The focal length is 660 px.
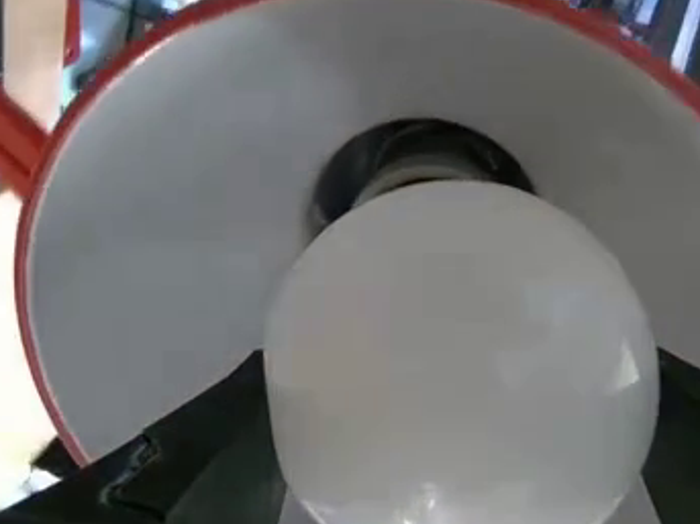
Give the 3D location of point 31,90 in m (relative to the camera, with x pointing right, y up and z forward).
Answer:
(-0.367, 0.199, 0.795)

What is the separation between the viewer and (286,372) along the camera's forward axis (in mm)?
89

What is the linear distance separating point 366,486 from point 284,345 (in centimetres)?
2.1

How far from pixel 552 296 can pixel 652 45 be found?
3.416ft

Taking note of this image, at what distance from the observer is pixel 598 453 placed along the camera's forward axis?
81 mm

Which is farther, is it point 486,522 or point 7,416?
point 7,416

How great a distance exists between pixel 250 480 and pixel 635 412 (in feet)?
0.162

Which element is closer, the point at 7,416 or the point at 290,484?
the point at 290,484

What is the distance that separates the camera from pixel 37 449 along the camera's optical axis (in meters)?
1.382

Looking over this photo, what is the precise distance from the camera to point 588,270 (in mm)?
84

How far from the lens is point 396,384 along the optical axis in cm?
8.3

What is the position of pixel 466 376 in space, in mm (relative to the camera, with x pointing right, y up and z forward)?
(15, -14, 82)

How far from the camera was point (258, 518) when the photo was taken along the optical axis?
86 millimetres

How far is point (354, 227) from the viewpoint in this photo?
91 millimetres

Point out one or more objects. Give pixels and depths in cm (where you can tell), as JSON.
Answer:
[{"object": "dark socket", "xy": [421, 170]}, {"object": "white lightbulb", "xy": [452, 374], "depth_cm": 8.2}]

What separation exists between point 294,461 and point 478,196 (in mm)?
43

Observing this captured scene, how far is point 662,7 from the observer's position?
40.02 inches
